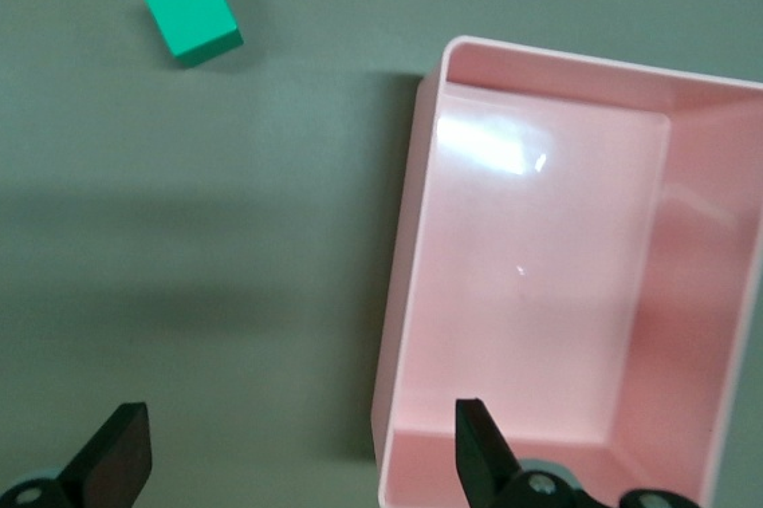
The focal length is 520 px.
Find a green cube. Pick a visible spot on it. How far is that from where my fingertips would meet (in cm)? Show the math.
Where the fingertips would meet: at (302, 408), depth ≈ 16.4 cm
Green cube: at (189, 15), depth ≈ 35.0 cm
Ahead = object depth - fingertip depth = 35.0 - 16.4 = 18.6 cm
Right of the fingertips ≈ -8.9 cm
Down from the fingertips ≈ -19.8 cm
Distance = √(ahead² + right² + down²) = √(18.6² + (-8.9)² + (-19.8)²) = 28.6 cm
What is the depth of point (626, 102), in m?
0.414
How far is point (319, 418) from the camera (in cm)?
44.2
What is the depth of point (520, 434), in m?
0.457
